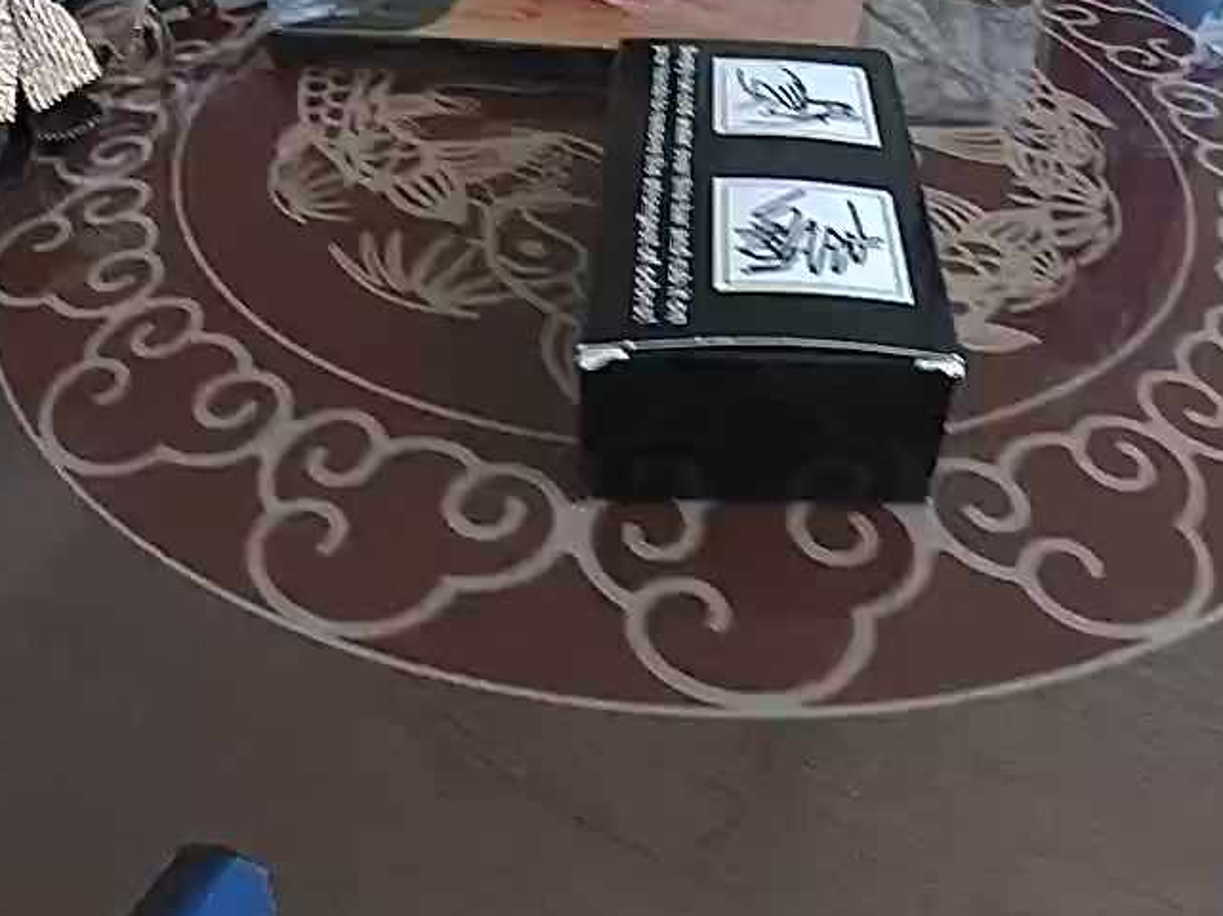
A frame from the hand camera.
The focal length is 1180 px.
Query: Width of the black printed box please. In centimeters, please.
Result: 5.6 cm wide.
